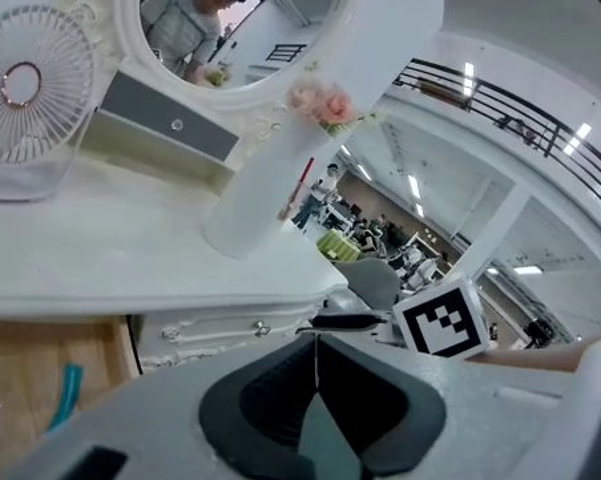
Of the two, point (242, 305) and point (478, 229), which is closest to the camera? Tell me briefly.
Point (242, 305) is the nearer one.
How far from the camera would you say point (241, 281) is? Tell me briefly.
Depth: 286 millimeters.
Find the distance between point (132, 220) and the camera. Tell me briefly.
231 millimeters from the camera.
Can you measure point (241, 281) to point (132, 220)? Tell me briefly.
Around 175 millimeters, point to point.
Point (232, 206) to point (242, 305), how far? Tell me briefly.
approx 141 millimeters
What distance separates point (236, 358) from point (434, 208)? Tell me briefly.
About 4845 millimeters apart.
